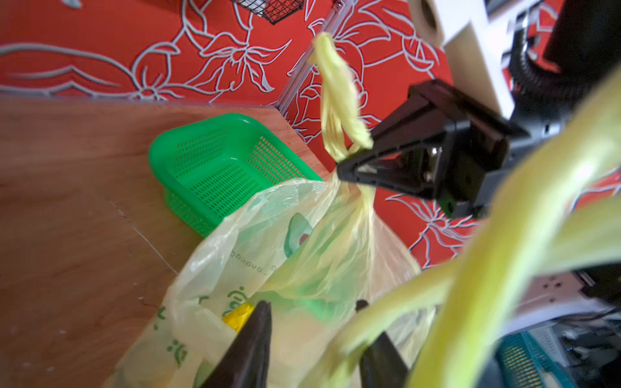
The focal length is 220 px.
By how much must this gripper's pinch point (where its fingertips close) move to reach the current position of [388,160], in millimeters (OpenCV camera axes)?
(62, -71, 84)

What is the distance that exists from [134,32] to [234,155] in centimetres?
25.4

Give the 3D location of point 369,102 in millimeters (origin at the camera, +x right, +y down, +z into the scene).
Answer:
(179, -259, 709)

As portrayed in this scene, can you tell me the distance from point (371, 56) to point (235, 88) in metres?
0.421

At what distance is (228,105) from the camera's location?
63.8 centimetres

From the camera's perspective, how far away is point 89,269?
25.4cm

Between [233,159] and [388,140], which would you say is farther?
[233,159]

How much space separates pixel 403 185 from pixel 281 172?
0.365m

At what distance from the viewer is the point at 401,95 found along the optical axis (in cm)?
66.1

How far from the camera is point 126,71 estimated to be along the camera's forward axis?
40.8cm

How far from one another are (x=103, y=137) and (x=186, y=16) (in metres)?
0.256

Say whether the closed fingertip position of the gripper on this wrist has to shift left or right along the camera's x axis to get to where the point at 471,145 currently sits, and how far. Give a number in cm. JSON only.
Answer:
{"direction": "right", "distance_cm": 11.1}

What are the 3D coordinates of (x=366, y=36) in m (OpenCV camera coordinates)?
(0.159, -0.430, 0.661)

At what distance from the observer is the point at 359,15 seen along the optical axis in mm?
654

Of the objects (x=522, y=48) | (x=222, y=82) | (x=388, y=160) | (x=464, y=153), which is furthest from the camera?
(x=222, y=82)

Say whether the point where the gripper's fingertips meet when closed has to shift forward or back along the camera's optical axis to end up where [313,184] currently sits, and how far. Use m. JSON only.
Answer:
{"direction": "forward", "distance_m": 0.123}

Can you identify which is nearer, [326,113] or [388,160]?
[326,113]

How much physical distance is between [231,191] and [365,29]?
59.9cm

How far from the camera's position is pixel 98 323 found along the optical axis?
233 millimetres

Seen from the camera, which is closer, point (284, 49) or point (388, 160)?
point (388, 160)

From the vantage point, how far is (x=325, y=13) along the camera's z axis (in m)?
0.665

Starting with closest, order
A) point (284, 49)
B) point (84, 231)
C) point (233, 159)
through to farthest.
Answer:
point (84, 231) → point (233, 159) → point (284, 49)

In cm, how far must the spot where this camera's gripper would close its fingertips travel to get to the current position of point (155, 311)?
27.8

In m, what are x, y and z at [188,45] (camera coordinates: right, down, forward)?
(-0.263, -0.279, 0.453)

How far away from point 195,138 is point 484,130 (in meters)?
0.381

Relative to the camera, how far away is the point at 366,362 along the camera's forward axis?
0.064m

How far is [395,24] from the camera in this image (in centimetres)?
61.7
